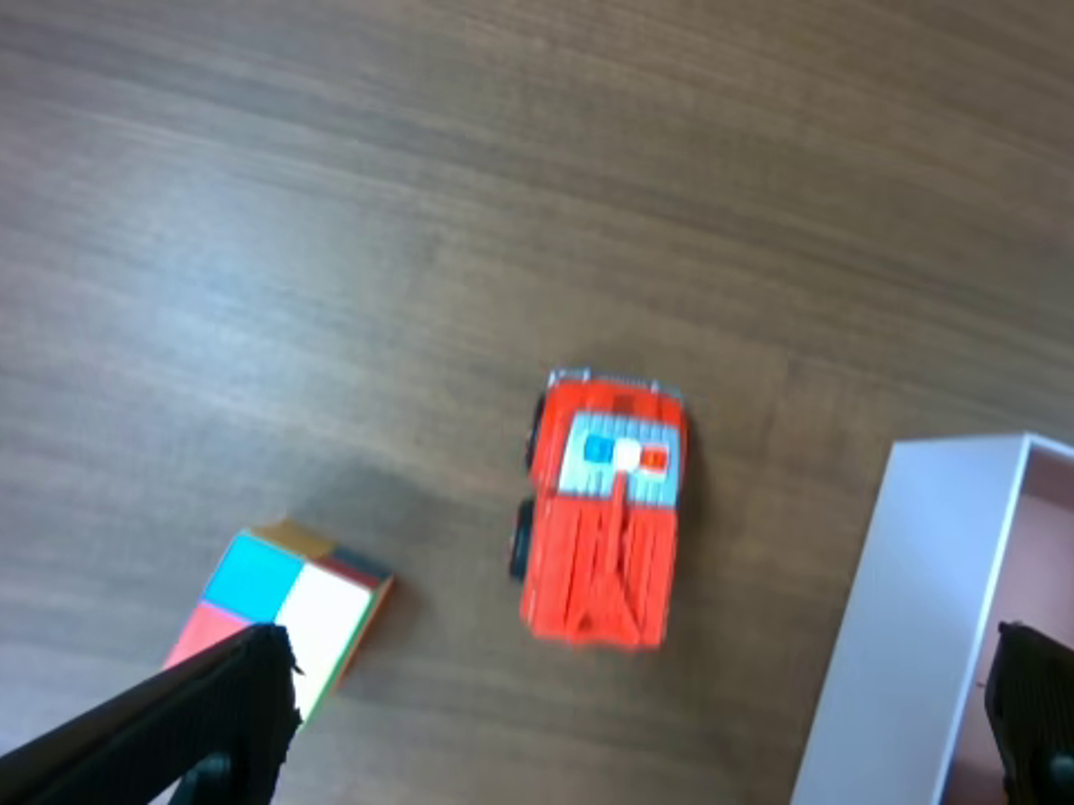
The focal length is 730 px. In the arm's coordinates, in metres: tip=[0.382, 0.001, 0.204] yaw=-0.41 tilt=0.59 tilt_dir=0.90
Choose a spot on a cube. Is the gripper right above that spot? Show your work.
Cube: pixel (294, 582)
Where the gripper would land: (564, 555)
Gap right in the image ≈ -0.088 m
Gap up in the image ≈ -0.011 m
Image right, in the arm's axes = (cos(yaw), sin(yaw)) = (cos(-0.41), sin(-0.41)) = (0.917, -0.399)
Image up, in the arm's axes = (-sin(yaw), cos(yaw)) = (0.399, 0.917)
Move = gap right * image right + gap up * image up = -0.088 * (0.917, -0.399) + (-0.011) * (0.399, 0.917) = (-0.085, 0.025) m
Goal = tip + move = (0.382, 0.001) + (-0.085, 0.025) = (0.297, 0.026) m
Length of the move = sqrt((-0.085)^2 + 0.025^2) = 0.089 m
Lined up (within 0.02 m)? 0.089 >= 0.02, so no
